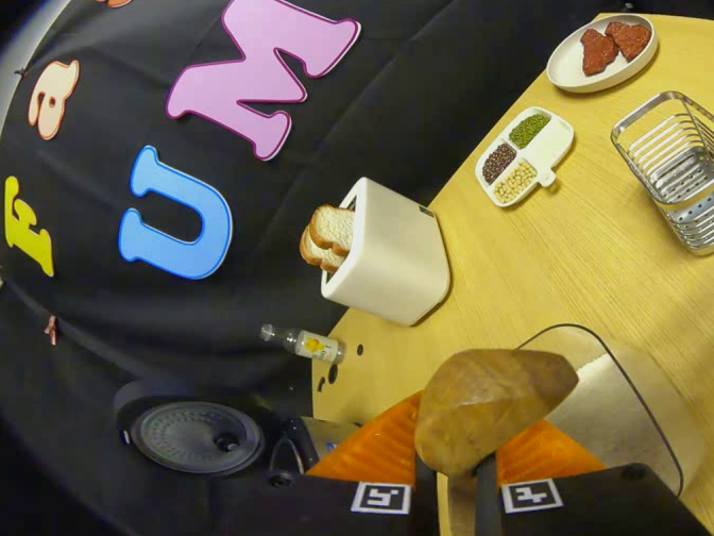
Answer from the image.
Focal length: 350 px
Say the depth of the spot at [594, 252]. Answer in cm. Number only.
26.8
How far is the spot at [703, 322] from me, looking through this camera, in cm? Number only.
14.5
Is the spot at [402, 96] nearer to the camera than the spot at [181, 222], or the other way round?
spot at [402, 96]
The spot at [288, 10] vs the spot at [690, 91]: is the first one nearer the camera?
No
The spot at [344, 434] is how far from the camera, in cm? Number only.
39.3
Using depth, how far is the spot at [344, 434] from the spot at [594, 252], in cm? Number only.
38.1
